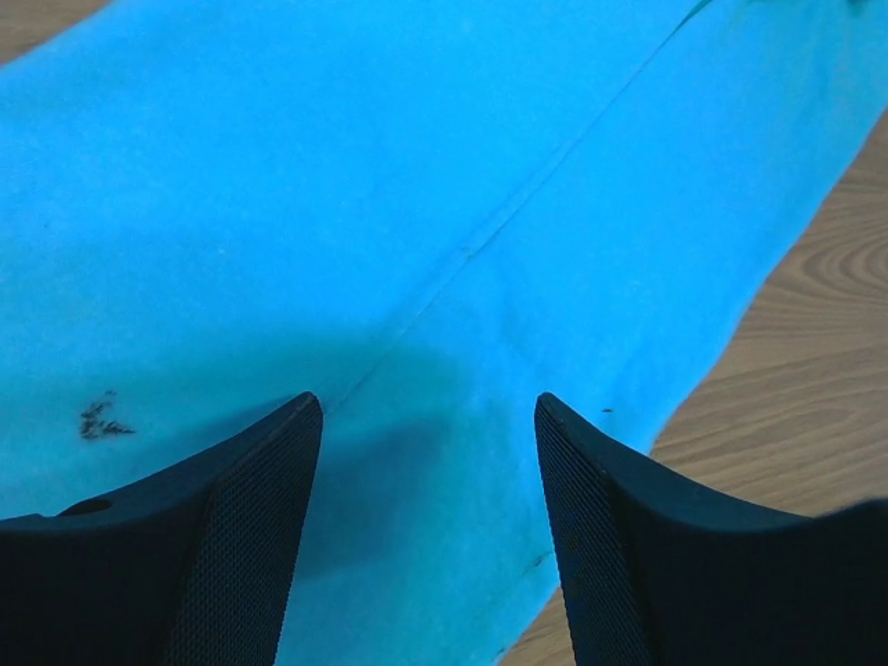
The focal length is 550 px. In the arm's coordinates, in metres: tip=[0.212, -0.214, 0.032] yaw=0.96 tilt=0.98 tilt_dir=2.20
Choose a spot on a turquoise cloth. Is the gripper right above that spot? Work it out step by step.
Turquoise cloth: pixel (430, 214)
Where the gripper would land: (401, 402)
Offset right in the picture ≈ 0.009 m
Offset up in the picture ≈ 0.058 m
Picture right, in the arm's axes = (cos(yaw), sin(yaw)) = (cos(0.96), sin(0.96)) = (0.574, 0.819)
Picture up, in the arm's axes = (-sin(yaw), cos(yaw)) = (-0.819, 0.574)
Move = offset right × picture right + offset up × picture up = 0.009 × (0.574, 0.819) + 0.058 × (-0.819, 0.574) = (-0.042, 0.041) m
New position = tip + move = (0.212, -0.214) + (-0.042, 0.041) = (0.170, -0.173) m
Length of the move = √((-0.042)² + 0.041²) = 0.059 m
Lined up (within 0.02 m)? 0.059 ≥ 0.02, so no
